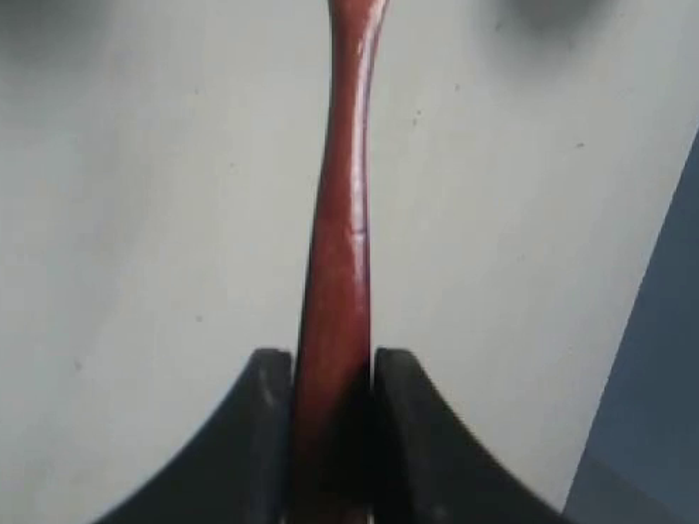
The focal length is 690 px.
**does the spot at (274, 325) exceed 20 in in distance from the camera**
no

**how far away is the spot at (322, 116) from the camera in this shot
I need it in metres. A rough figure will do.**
0.32 m

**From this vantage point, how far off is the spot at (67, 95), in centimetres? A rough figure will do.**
24 cm

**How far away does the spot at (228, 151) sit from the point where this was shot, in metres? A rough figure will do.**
0.29 m

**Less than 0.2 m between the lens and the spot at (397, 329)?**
no

